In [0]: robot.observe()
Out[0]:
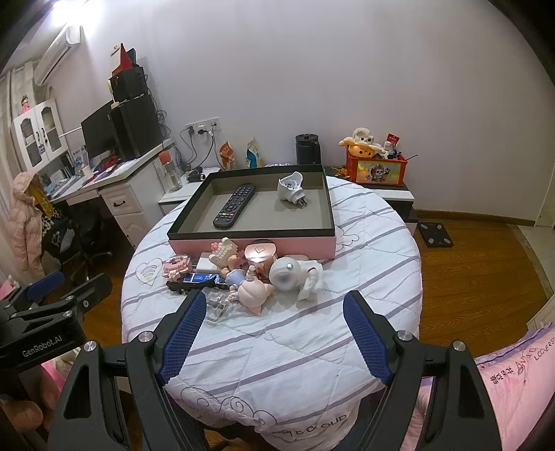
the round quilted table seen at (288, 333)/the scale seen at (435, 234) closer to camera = The round quilted table.
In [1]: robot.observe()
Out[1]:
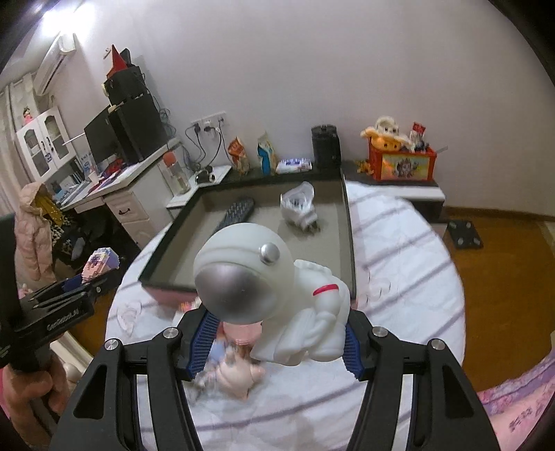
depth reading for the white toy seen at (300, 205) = 12 in.
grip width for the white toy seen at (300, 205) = 2 in.
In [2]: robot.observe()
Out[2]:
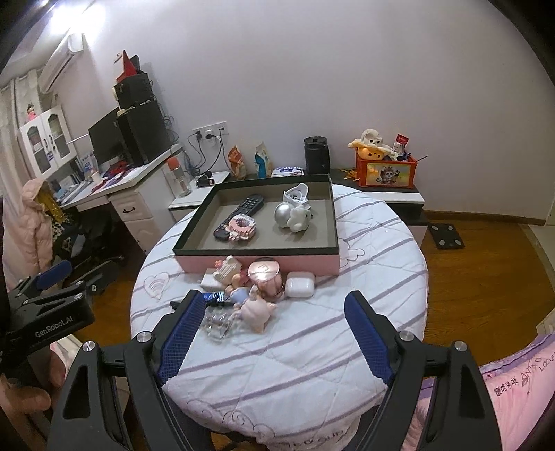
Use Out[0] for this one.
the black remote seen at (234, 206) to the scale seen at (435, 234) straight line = 58 in.
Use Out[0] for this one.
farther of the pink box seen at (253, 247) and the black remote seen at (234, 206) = The black remote.
